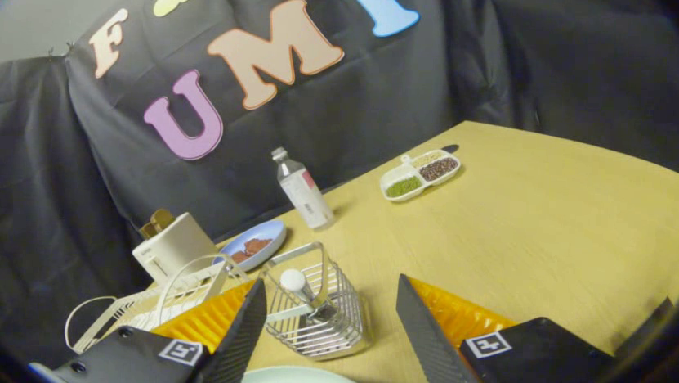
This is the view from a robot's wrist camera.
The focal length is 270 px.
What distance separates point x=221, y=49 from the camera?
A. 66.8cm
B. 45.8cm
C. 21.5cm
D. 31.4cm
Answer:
A
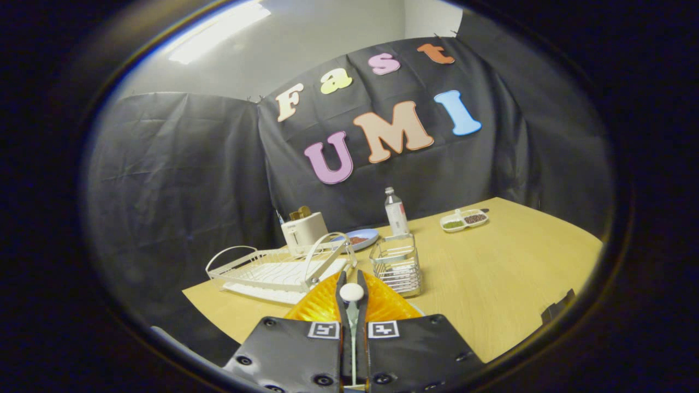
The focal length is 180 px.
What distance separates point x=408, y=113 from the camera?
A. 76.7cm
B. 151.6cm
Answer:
A
